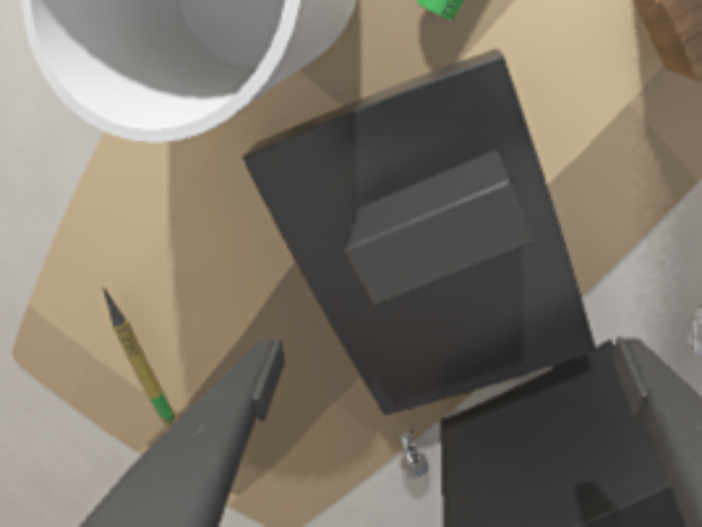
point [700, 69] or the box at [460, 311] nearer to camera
point [700, 69]

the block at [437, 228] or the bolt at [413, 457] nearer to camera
the block

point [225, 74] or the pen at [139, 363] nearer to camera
point [225, 74]

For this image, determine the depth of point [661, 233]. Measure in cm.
21.0 centimetres

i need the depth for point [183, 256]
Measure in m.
0.243 metres

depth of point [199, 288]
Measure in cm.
25.0 centimetres

